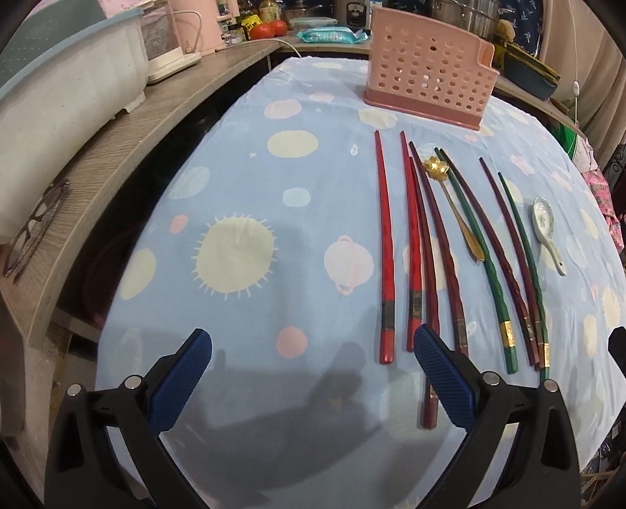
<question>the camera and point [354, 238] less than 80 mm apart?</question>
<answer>no</answer>
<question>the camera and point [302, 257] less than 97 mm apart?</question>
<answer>no</answer>
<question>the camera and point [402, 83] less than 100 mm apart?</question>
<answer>no</answer>
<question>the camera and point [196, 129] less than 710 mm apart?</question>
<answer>yes</answer>
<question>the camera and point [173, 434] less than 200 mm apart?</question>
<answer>yes</answer>
